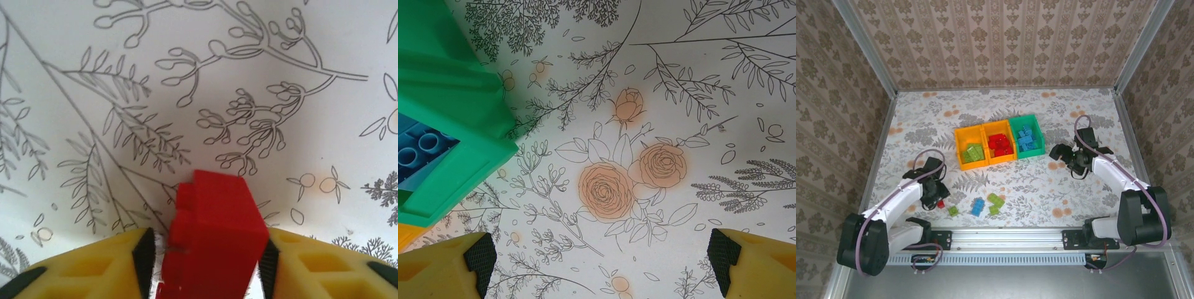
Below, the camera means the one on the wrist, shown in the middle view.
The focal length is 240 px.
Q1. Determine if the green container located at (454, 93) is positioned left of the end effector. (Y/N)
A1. Y

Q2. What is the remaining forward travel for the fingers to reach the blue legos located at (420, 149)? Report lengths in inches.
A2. The blue legos located at (420, 149) is 3.3in ahead.

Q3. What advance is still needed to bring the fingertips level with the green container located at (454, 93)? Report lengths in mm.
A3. About 68mm along the axis.

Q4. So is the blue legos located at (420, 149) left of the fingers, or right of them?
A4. Left for the blue legos located at (420, 149).

